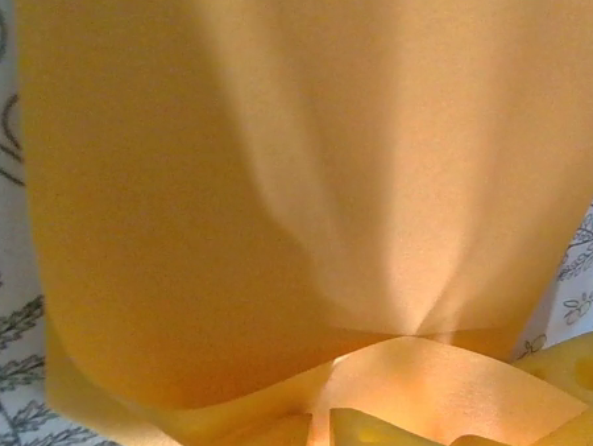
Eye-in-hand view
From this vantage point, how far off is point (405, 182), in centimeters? The depth is 7.7 centimeters.
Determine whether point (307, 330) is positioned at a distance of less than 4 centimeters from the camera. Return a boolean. False
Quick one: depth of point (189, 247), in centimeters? 6.3 centimeters or so.
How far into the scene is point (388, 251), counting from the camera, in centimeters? About 8.2 centimeters.
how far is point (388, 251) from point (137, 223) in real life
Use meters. I'd say 0.040 meters.
